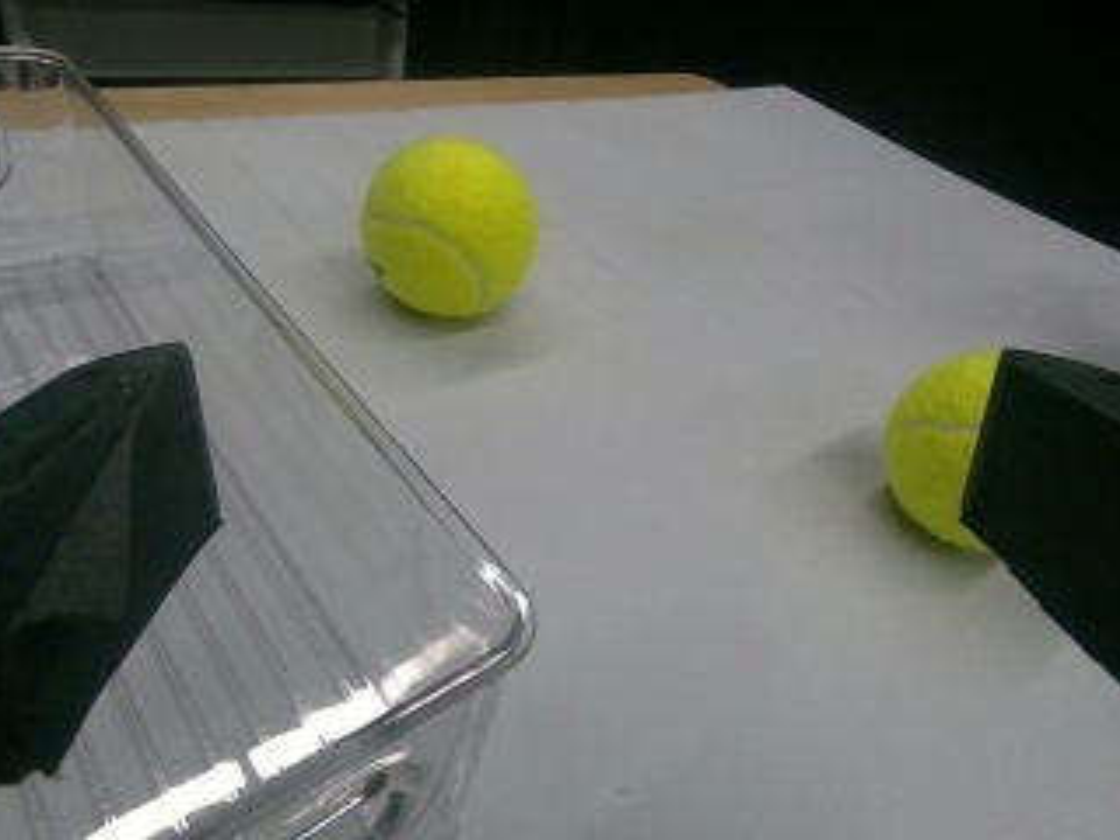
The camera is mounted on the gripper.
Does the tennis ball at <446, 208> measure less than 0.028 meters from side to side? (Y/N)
N.
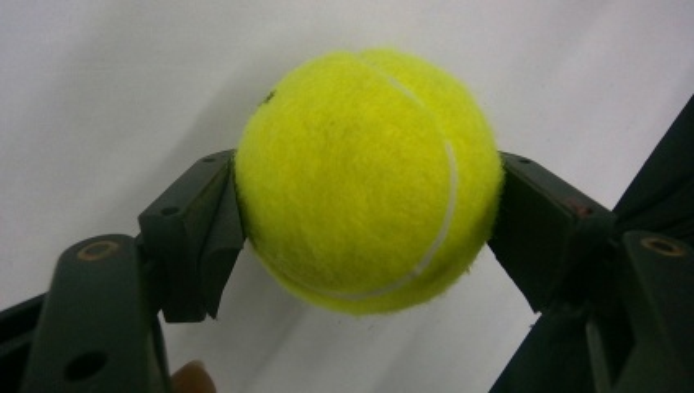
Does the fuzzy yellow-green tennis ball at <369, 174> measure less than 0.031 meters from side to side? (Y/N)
N.
